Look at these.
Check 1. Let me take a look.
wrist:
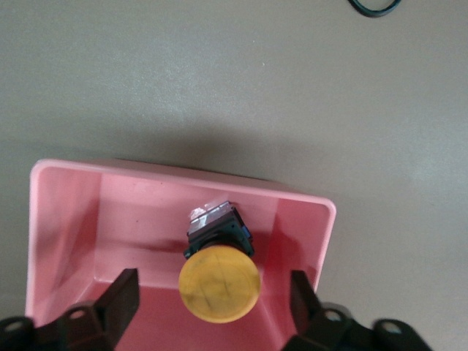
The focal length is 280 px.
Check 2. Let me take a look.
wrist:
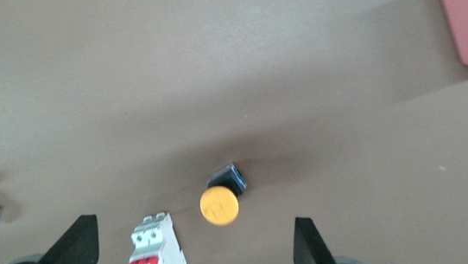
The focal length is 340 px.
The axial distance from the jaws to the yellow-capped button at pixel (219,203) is one hundred sixty-four millimetres.
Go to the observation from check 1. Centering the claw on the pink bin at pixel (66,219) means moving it seventy-nine millimetres to the left and thirty-eight millimetres up.
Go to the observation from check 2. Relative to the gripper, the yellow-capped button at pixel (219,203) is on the right.
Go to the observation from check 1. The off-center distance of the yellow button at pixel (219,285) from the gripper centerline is three millimetres to the right.
